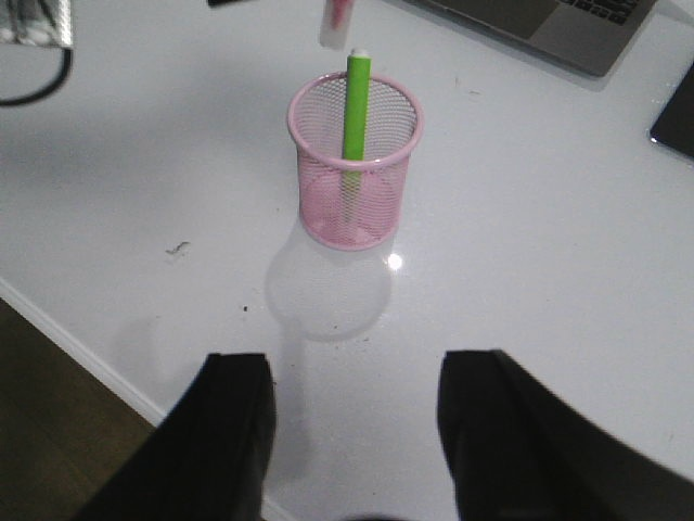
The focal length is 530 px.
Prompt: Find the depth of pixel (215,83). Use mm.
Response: 509

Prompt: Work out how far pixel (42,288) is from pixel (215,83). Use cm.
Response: 24.2

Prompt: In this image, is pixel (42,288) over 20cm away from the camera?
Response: Yes.

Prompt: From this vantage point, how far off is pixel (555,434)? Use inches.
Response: 3.3

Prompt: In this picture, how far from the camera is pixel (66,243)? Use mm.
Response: 404

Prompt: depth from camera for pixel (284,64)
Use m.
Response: 0.529

